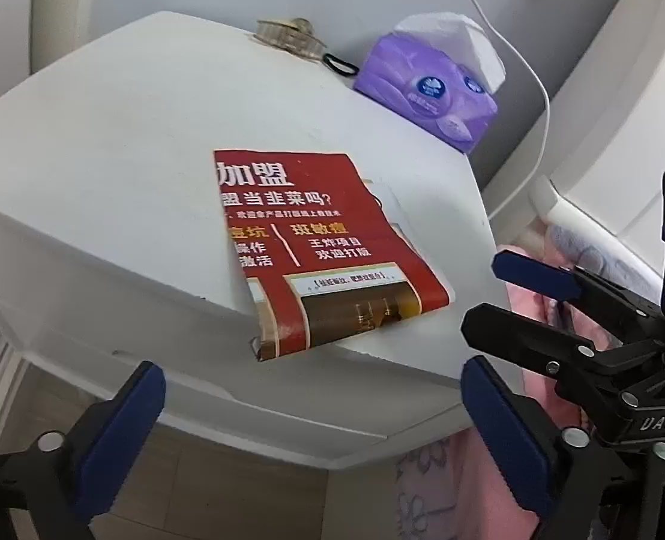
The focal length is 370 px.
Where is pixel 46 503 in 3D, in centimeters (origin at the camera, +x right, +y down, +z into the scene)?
(-5.1, 4.4, 4.2)

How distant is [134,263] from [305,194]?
0.099 m

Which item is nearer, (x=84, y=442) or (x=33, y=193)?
(x=84, y=442)

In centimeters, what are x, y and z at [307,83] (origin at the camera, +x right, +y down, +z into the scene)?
(-2.1, -16.9, 30.6)

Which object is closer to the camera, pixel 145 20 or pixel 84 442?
pixel 84 442

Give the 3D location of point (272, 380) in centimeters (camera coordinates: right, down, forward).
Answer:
(-3.3, 6.3, 20.2)

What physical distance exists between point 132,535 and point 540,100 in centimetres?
86.9

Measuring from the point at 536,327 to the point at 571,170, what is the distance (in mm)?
254

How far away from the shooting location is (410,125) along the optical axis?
1.082 feet

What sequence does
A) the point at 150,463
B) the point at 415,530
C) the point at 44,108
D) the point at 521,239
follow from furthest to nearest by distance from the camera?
the point at 150,463 → the point at 521,239 → the point at 415,530 → the point at 44,108

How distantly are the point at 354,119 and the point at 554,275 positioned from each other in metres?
0.197

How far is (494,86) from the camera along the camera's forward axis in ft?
0.984

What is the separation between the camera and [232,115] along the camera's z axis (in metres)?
0.227

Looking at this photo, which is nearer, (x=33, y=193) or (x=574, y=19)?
(x=33, y=193)

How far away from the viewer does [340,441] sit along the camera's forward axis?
296mm

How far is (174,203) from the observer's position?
0.165m

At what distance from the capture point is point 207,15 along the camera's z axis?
343mm

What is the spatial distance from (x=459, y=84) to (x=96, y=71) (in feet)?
1.019

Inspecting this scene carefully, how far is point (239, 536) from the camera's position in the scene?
1.599 ft

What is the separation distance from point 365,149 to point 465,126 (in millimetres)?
124

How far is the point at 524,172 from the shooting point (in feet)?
1.238

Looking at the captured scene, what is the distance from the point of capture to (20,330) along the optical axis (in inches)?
9.65

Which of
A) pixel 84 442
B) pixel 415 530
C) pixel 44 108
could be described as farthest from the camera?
pixel 415 530
